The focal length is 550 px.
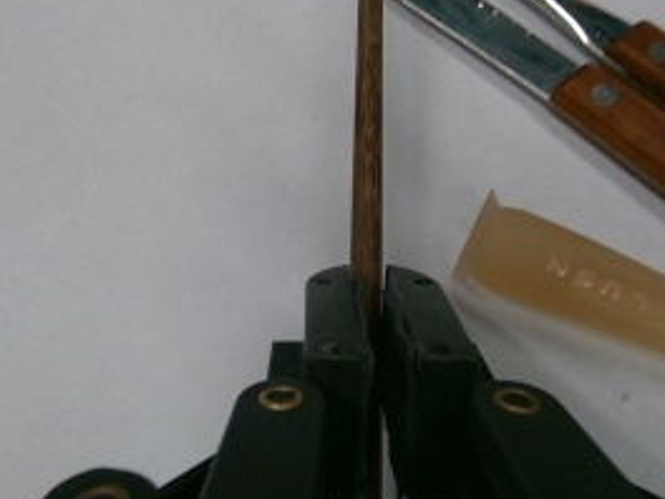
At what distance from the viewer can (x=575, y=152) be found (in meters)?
0.136

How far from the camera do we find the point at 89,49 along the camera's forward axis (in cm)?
16.3

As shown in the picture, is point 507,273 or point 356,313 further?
point 507,273

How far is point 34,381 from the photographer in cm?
12.3

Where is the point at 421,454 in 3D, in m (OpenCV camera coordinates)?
(0.012, 0.028, 0.074)

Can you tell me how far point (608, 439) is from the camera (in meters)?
0.108

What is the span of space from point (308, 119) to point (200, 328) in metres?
0.061

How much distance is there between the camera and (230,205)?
0.137 meters

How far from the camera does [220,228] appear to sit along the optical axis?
0.441ft

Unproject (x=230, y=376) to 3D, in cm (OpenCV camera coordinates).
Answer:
(-2.3, 2.8, 11.9)

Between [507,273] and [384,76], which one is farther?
[384,76]

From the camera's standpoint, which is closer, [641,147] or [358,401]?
[358,401]

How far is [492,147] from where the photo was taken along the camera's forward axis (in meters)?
0.137

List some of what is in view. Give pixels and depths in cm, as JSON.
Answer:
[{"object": "beige plastic handle", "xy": [648, 318], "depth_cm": 11.0}, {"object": "thin brown chopstick", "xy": [366, 119], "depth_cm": 13.6}]

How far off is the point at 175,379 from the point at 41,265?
0.048 meters

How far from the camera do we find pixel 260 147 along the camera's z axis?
14.3 centimetres

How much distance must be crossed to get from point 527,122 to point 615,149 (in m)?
0.021
